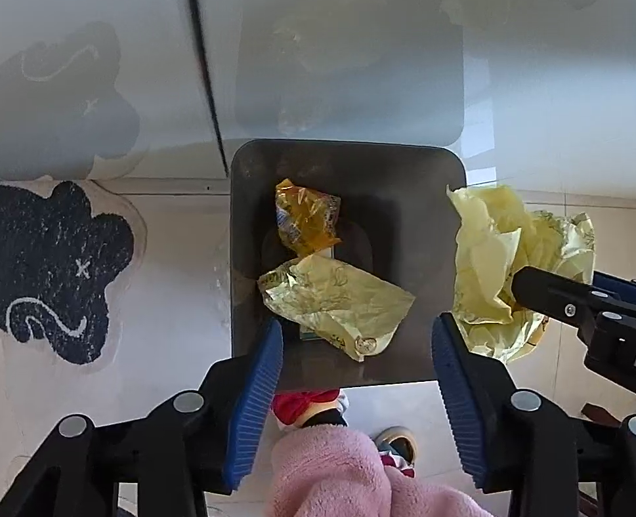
From this vantage point, how far off is the point at column 587, row 371? Answer in mm. Answer in a sentence.
From where the picture was taken, the point at column 587, row 371 is about 828mm away.
Say which is more distant from the camera: the point at column 104, row 70 or the point at column 315, row 86. Answer in a sentence.
Comparing the point at column 104, row 70 with the point at column 315, row 86, the object at greater depth is the point at column 315, row 86.
How far off is the point at column 279, row 294 from whoever took this picture? Answer in mm. Answer in a sentence.
In camera coordinates, the point at column 279, row 294 has a depth of 375mm.
Judging from the image, how far is the point at column 279, row 294 from the point at column 315, row 86? Answer in mm. Answer in a sentence.
The distance from the point at column 279, row 294 to the point at column 315, row 86 is 219mm.
The point at column 346, row 209 and the point at column 587, row 371: distance? Answer in mm. Answer in a sentence.
The 3D distance between the point at column 346, row 209 and the point at column 587, row 371 comes to 809mm.
What's the distance between the point at column 42, row 286 and the point at column 364, row 46? Answer in mm. Answer in a sentence.
The point at column 42, row 286 and the point at column 364, row 46 are 693mm apart.
